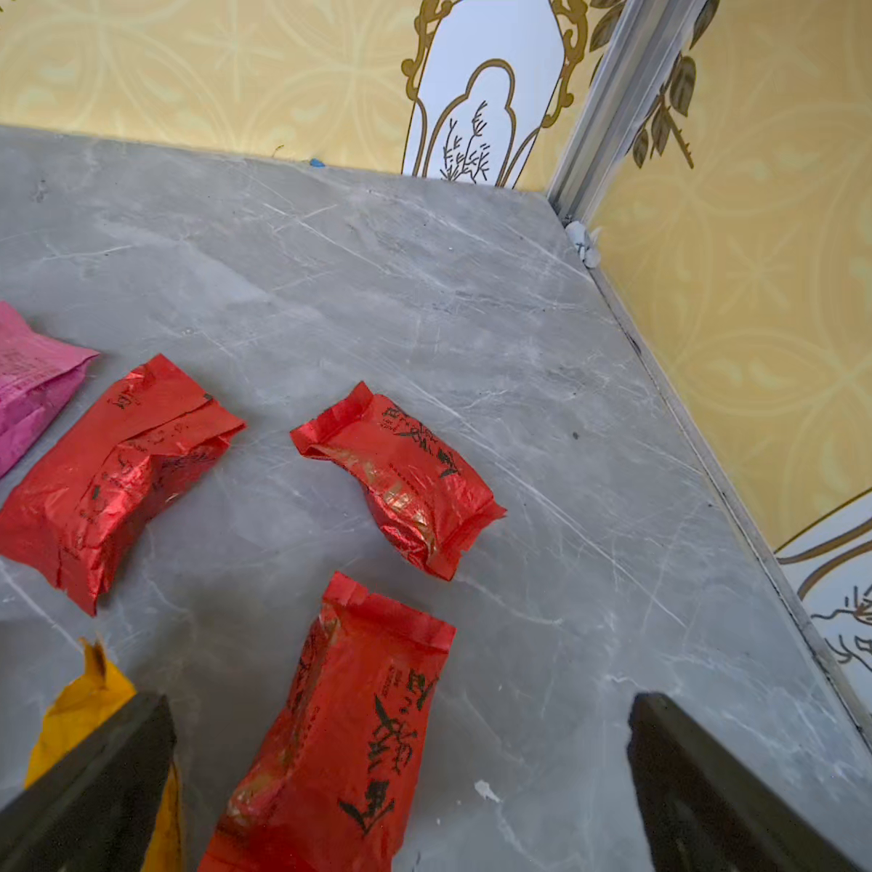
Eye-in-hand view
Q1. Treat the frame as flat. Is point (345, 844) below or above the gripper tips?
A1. Below

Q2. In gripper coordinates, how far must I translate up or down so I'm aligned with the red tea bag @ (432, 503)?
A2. 3.7 cm down

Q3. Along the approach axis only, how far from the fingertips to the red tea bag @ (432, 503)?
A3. 12.5 cm

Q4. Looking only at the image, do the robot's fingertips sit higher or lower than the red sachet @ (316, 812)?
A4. Higher

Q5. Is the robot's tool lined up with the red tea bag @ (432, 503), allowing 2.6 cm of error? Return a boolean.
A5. False

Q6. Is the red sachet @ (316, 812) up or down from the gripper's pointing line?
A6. Down

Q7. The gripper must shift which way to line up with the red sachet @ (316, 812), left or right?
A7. Left

